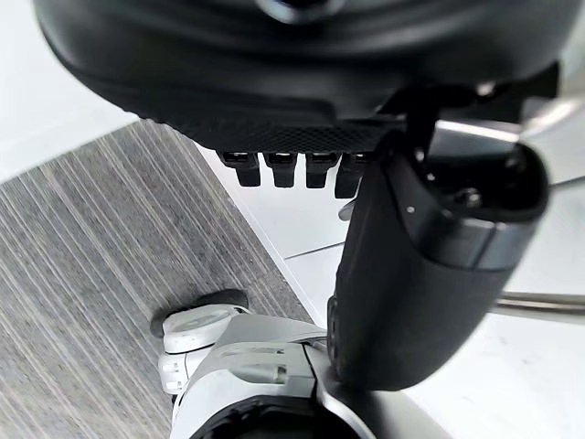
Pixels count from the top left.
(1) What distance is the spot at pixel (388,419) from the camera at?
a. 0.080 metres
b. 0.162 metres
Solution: a
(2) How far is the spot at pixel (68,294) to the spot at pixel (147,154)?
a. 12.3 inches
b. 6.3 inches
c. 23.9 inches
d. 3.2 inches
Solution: a
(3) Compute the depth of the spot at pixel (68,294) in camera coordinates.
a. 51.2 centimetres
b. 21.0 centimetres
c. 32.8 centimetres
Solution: a
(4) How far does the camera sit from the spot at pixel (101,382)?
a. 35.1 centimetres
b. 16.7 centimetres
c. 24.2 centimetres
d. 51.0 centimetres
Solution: d
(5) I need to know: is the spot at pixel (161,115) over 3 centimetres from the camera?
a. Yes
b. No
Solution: a
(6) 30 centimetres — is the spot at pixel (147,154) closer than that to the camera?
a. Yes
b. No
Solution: b
